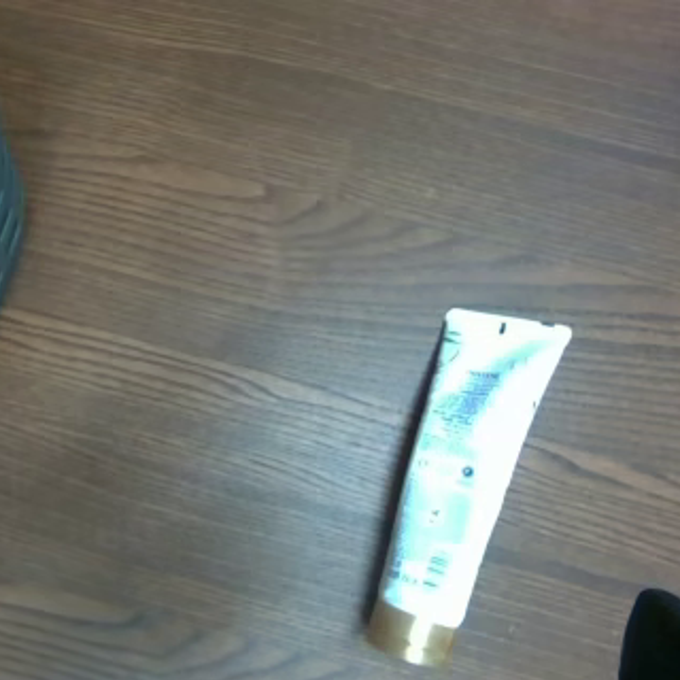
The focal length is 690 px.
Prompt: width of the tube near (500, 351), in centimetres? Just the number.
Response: 5.6

